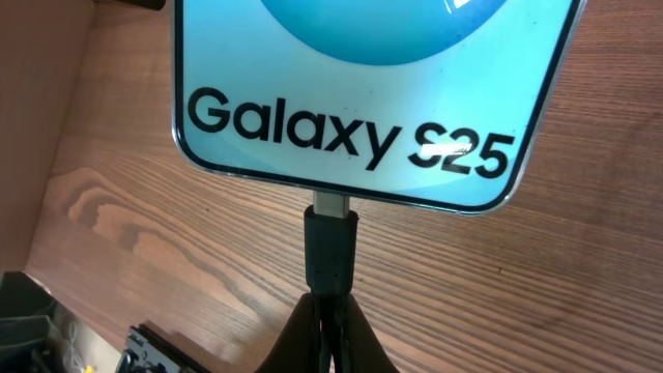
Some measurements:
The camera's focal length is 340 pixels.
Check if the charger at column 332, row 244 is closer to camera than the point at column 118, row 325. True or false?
true
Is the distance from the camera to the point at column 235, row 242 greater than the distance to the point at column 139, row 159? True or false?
false
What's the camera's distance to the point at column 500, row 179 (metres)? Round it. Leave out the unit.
0.06
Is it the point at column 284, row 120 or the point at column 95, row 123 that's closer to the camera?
point at column 284, row 120
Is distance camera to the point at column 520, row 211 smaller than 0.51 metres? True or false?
true
